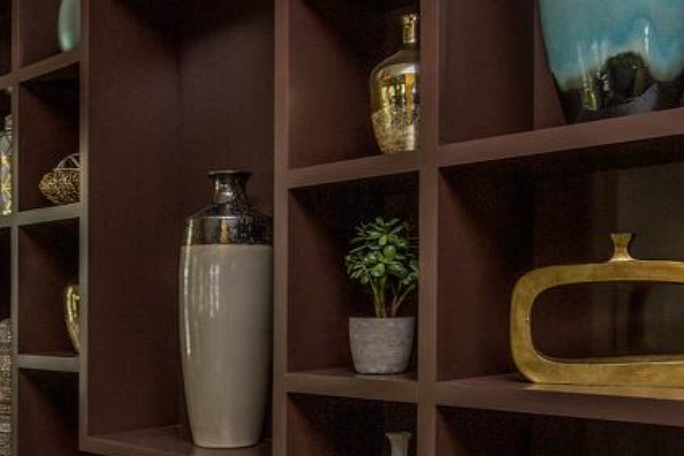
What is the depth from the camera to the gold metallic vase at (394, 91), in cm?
205.5
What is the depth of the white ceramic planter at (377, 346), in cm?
208.2
